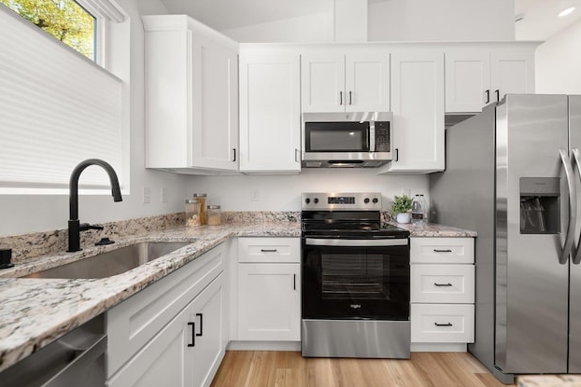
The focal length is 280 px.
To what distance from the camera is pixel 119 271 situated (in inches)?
57.4

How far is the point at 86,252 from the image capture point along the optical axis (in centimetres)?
128

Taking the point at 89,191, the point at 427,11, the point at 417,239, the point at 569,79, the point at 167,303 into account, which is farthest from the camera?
the point at 569,79

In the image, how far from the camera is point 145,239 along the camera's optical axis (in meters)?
1.69

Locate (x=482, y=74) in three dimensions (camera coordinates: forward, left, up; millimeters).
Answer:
(2246, -1572, 979)

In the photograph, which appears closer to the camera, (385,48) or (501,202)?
(501,202)

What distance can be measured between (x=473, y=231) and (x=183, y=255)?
6.23ft

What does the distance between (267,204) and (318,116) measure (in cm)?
97

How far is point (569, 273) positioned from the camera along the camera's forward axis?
5.39 ft

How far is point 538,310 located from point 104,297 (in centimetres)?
223

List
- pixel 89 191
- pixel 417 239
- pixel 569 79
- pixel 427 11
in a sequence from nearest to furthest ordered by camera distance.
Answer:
pixel 89 191
pixel 417 239
pixel 427 11
pixel 569 79

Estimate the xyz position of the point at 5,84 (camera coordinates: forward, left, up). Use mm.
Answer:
(1142, 1167, 447)

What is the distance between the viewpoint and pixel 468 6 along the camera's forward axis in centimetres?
260

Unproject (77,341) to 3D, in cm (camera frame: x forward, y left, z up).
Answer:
(67, 51, -36)

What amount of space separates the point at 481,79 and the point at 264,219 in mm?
2201

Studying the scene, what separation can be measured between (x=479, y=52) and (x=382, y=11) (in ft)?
3.23

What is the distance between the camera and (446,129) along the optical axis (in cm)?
233

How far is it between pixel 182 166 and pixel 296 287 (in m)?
1.22

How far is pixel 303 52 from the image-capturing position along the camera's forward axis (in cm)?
227

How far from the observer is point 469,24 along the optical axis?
2.62 metres

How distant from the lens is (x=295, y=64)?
2275 mm

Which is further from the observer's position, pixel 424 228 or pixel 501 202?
pixel 424 228

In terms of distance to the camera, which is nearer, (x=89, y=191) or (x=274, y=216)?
(x=89, y=191)
